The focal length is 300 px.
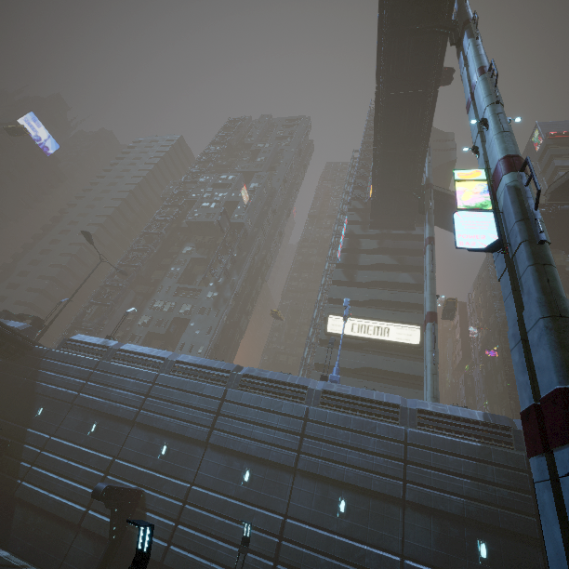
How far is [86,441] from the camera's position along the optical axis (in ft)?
69.2

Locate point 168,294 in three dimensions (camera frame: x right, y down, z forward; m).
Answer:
(-18.70, 1.58, 48.21)

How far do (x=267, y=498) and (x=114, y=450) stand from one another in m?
11.2

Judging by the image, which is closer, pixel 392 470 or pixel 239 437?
pixel 392 470

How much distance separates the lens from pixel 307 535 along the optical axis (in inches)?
608

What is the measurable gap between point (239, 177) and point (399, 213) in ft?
112

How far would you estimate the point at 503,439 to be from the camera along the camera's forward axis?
54.7 feet

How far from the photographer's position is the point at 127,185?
73910mm

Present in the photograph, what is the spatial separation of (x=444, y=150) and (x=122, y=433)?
7029 centimetres

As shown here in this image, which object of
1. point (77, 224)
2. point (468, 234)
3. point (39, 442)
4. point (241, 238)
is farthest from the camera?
point (77, 224)

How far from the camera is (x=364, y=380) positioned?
102 ft

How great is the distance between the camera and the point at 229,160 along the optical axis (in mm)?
72153

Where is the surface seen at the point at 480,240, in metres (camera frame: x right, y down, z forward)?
(6.60, -1.49, 9.99)

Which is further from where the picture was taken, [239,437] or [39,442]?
[39,442]

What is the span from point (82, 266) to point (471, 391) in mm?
77886

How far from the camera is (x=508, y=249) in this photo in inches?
401

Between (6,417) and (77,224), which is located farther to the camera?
(77,224)

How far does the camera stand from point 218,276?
45201 millimetres

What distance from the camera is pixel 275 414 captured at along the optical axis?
19.6 meters

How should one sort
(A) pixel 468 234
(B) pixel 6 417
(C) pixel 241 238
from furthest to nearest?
(C) pixel 241 238 > (B) pixel 6 417 > (A) pixel 468 234

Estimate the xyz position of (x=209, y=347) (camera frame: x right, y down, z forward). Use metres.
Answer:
(-10.21, 8.58, 40.67)

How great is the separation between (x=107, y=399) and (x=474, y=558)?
24429 mm

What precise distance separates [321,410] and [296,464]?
3.42 metres
